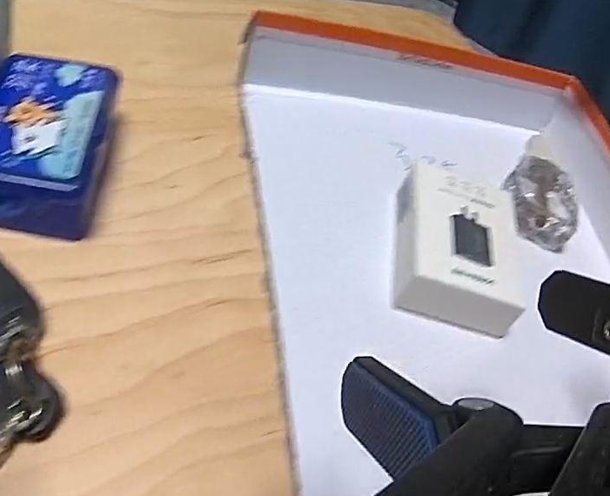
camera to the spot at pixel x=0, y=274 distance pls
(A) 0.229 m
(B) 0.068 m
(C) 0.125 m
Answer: (A) 0.229 m
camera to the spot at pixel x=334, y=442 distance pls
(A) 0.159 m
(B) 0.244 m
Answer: (B) 0.244 m
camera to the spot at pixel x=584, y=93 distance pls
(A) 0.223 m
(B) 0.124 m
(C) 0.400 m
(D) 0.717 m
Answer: (C) 0.400 m
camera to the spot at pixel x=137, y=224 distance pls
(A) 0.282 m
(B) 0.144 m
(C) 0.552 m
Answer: (A) 0.282 m
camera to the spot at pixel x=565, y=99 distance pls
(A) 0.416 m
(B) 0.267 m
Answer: (A) 0.416 m
